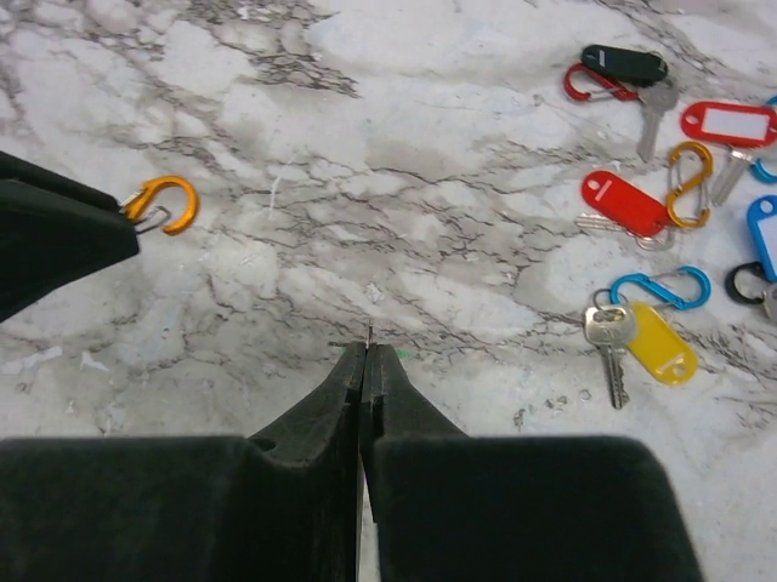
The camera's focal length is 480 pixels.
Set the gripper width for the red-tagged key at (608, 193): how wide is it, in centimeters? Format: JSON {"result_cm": 2.2}
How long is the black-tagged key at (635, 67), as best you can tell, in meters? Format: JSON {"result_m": 0.047}
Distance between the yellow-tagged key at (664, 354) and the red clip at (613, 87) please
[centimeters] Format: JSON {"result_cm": 15.1}
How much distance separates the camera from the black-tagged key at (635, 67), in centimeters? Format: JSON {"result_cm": 26.3}
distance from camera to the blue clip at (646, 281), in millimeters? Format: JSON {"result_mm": 247}
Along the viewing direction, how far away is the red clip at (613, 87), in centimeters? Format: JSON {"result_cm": 26.8}
